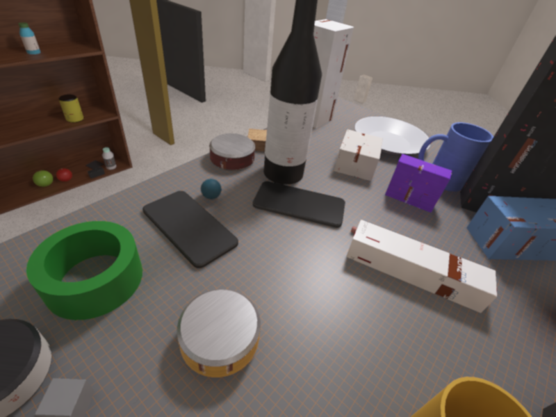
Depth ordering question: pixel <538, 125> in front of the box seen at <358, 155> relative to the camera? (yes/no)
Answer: Yes.
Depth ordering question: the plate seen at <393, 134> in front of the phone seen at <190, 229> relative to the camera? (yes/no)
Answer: No.
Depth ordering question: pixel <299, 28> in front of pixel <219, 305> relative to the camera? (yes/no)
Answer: No.
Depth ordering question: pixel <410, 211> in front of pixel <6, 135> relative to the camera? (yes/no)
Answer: Yes.
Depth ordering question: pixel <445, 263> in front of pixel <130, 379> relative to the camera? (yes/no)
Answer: No.
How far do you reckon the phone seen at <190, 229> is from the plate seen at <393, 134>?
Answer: 21.3 inches.
